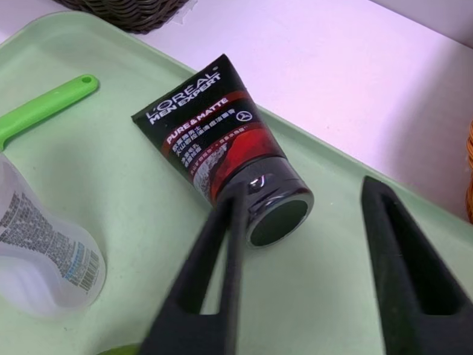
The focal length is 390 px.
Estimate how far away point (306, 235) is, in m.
0.239
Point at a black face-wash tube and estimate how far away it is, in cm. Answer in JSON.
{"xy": [202, 124], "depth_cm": 22.9}
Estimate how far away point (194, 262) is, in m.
0.090
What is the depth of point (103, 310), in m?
0.212
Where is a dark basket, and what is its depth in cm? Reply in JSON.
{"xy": [135, 9], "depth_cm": 27.4}
